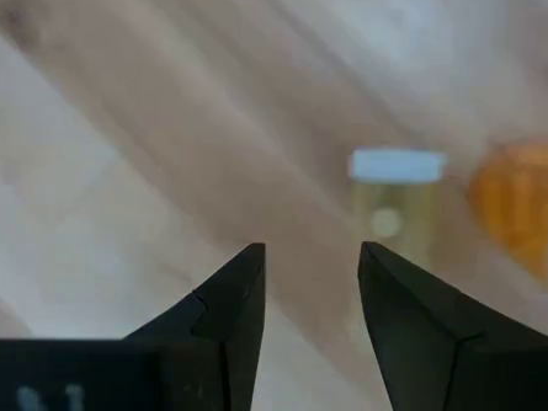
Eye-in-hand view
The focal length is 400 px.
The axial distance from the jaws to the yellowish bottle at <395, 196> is 0.027 metres.
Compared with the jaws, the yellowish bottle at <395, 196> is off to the right.
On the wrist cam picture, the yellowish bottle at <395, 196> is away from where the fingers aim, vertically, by 0.008 metres up.
